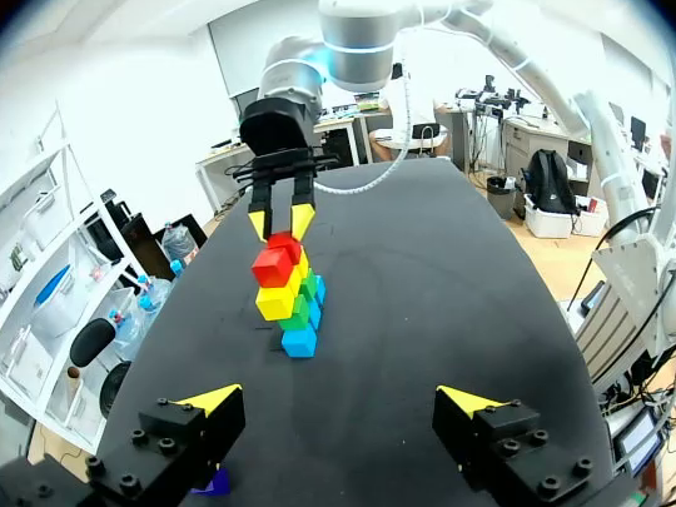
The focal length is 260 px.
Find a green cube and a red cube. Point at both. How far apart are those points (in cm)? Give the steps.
Green cube: at (298, 319), depth: about 29.1 cm
Red cube: at (279, 240), depth: about 28.4 cm
Difference in the image plane: about 9.0 cm
Depth difference = 29.1 - 28.4 = 0.7 cm
Total distance = sqrt(difference in the image plane^2 + depth difference^2) = sqrt(9.0^2 + 0.7^2) = 9.0 cm
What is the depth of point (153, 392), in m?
0.305
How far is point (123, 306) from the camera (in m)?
1.185
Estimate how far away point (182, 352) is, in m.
0.356
